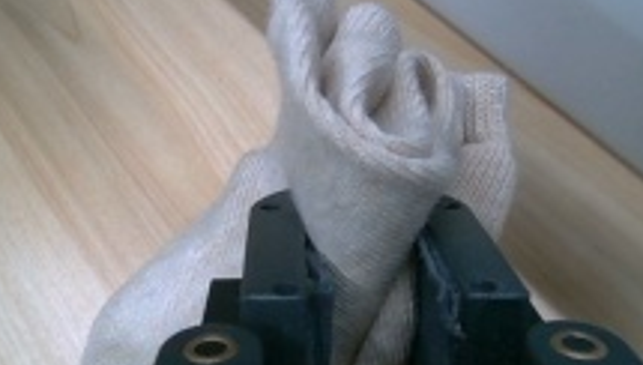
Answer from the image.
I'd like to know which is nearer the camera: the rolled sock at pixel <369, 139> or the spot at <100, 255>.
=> The rolled sock at pixel <369, 139>
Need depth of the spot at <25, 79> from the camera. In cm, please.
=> Approx. 23.6 centimetres
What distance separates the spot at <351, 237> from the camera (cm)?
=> Approx. 8.7 centimetres
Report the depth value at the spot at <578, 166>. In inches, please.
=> Approx. 7.4 inches
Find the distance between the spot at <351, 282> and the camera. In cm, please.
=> Approx. 8.8 centimetres
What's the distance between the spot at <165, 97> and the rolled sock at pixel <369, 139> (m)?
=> Approx. 0.151 metres
